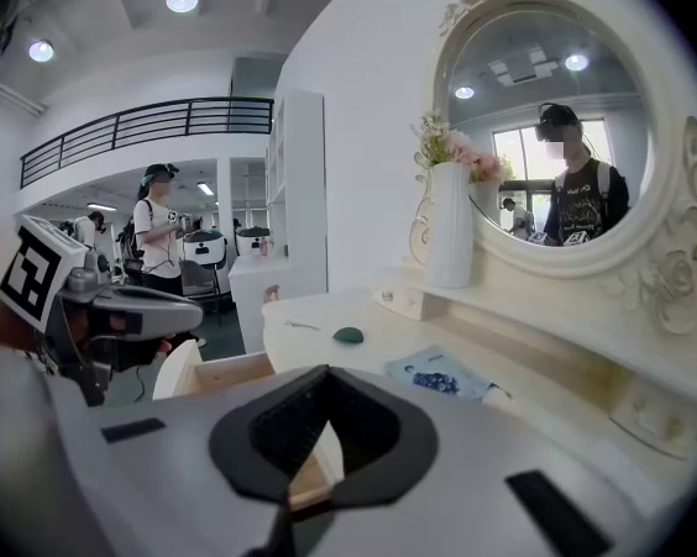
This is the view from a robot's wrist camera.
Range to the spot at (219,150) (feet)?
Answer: 7.1
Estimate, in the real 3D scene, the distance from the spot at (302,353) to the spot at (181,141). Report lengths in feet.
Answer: 11.9
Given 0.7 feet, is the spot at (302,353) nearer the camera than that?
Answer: no
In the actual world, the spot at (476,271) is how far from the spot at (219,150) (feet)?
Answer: 11.5
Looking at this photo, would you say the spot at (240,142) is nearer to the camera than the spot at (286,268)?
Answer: no
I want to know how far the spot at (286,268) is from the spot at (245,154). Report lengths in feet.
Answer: 8.6
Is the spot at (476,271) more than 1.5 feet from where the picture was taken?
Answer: no
